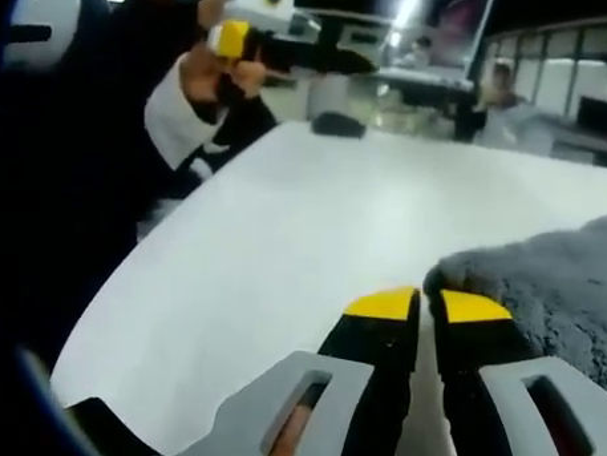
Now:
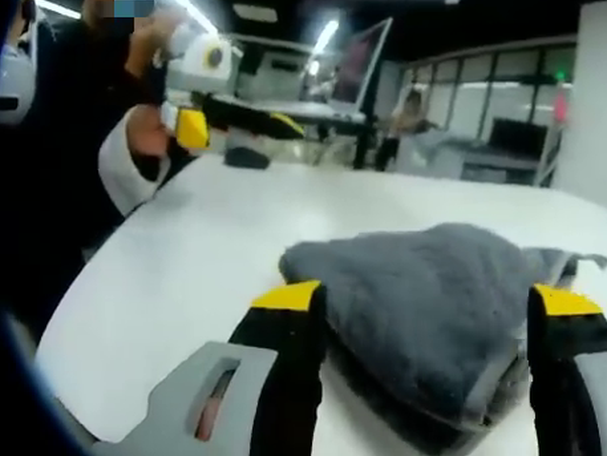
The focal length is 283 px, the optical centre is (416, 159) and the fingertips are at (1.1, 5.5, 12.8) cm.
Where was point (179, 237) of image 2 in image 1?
[256, 213]
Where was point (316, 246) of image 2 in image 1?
[495, 252]
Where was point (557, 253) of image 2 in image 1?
out of view
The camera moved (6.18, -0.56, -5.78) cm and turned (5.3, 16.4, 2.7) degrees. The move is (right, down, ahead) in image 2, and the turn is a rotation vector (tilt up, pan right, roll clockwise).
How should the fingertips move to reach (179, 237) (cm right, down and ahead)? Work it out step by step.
Match in image 1: (256, 213)
Lens distortion: too large to triangulate
Depth by eye: about 20.3 cm
Right of the camera: about -24.1 cm
Down from the camera: about 7.9 cm
From the fingertips = (right, down, depth) - fingertips = (-24.1, 7.9, 20.3) - (1.1, 5.5, 12.8) = (-25.2, 2.4, 7.5) cm
Is that point where the fingertips would close? no
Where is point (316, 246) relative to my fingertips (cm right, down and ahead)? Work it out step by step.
Match in image 1: (495, 252)
Lens distortion: too large to triangulate
Depth by eye: about 16.7 cm
Right of the camera: about -6.4 cm
Down from the camera: about 5.6 cm
From the fingertips = (right, down, depth) - fingertips = (-6.4, 5.6, 16.7) - (1.1, 5.5, 12.8) = (-7.5, 0.1, 3.9) cm
Is that point where the fingertips would close? no
